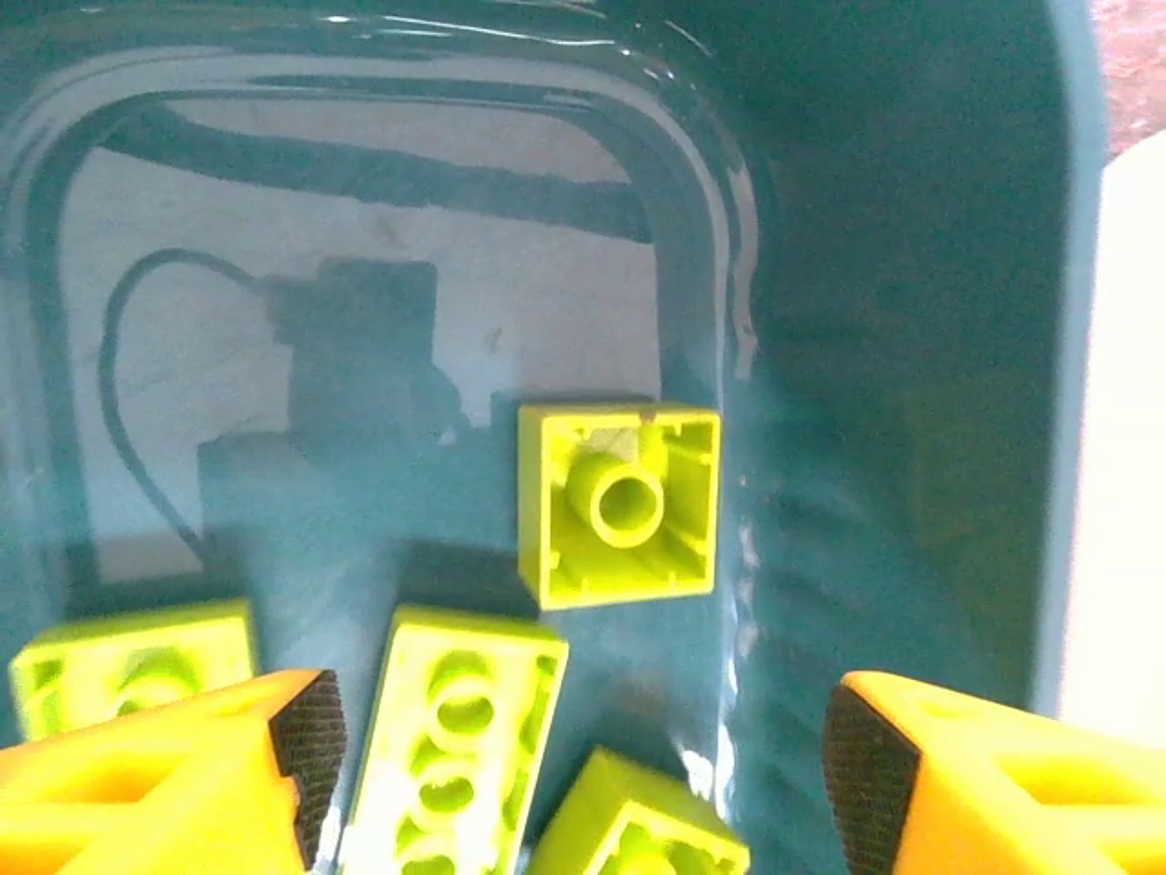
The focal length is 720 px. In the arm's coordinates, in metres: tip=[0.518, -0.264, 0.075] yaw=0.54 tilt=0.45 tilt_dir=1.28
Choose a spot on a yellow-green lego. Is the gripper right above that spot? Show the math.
Yellow-green lego: at (616, 482)
Where the gripper would land: (502, 583)
Error right in the image ~ 0.017 m
Error up in the image ~ 0.021 m
Image right, in the arm's axes = (cos(yaw), sin(yaw)) = (cos(0.54), sin(0.54)) = (0.858, 0.514)
Image up, in the arm's axes = (-sin(yaw), cos(yaw)) = (-0.514, 0.858)
Move = error right * image right + error up * image up = 0.017 * (0.858, 0.514) + 0.021 * (-0.514, 0.858) = (0.004, 0.027) m
Goal = tip + move = (0.518, -0.264) + (0.004, 0.027) = (0.522, -0.237) m
Distance to move = sqrt(0.004**2 + 0.027**2) = 0.027 m
Lined up (within 0.02 m)? 0.027 >= 0.02, so no
